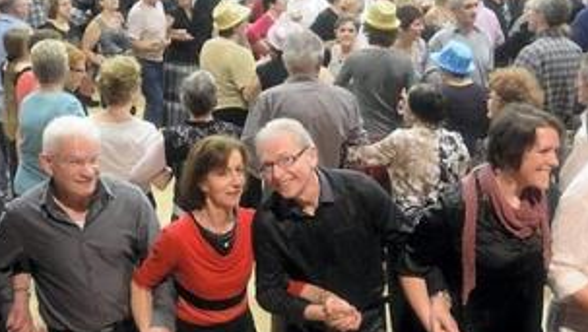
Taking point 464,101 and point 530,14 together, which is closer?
point 464,101

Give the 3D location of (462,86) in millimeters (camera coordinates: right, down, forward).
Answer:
(784, -369, 3578)

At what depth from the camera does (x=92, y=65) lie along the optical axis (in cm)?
561

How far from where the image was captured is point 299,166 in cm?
220

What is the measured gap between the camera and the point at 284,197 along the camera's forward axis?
7.44 feet

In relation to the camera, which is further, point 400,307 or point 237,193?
point 400,307

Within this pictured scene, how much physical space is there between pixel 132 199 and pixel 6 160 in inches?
118

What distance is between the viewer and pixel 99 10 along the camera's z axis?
6432 mm

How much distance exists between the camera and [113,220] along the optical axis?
239 centimetres

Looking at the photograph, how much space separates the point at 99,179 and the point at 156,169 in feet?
2.84

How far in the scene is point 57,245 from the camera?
2.36 m

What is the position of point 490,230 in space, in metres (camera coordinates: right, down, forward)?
(0.57, 0.18, 2.22)

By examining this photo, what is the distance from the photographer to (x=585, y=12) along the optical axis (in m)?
5.59

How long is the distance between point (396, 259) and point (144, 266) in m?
0.79

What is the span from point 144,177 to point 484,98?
5.22 ft

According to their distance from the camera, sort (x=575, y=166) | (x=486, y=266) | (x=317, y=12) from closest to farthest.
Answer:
(x=486, y=266) < (x=575, y=166) < (x=317, y=12)

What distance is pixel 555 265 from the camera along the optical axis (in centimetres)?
228

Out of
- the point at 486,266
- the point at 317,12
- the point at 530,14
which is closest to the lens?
the point at 486,266

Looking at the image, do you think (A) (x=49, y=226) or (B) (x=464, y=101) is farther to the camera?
(B) (x=464, y=101)

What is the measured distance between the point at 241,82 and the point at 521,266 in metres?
2.52

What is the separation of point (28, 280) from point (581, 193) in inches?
67.5

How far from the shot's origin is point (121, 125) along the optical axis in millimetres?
3343

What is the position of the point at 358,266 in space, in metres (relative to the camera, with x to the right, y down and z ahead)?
(0.20, 0.31, 2.35)
